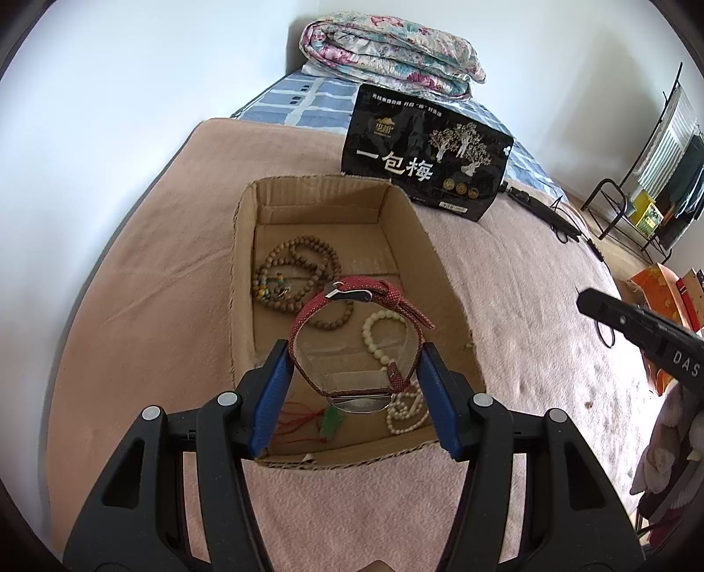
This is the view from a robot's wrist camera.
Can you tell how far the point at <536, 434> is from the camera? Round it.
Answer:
6 cm
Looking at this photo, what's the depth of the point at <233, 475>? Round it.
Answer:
5 cm
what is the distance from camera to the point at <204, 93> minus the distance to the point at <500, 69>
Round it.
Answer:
-67 cm
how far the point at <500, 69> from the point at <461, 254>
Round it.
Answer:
153 cm
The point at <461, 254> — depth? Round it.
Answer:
34 cm
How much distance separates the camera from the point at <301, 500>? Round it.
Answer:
15 cm
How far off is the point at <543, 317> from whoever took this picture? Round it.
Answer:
31 cm
